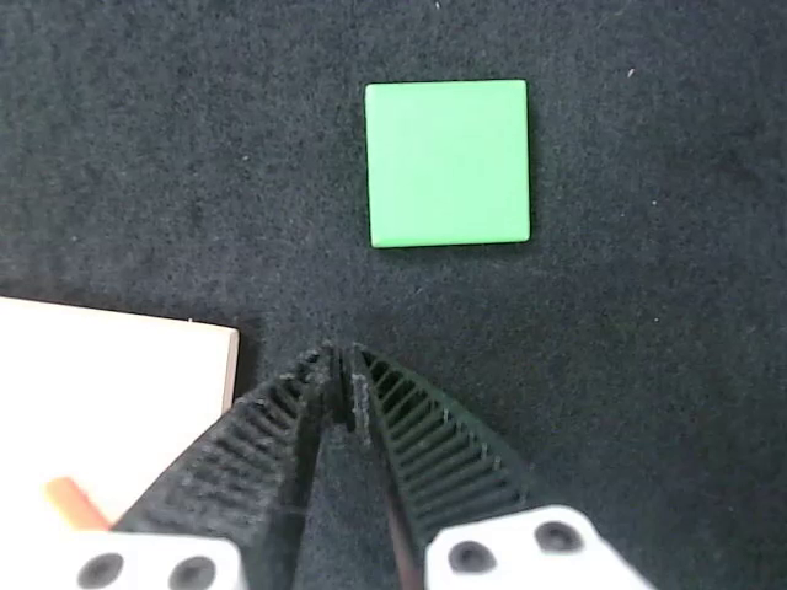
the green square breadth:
3.6 cm
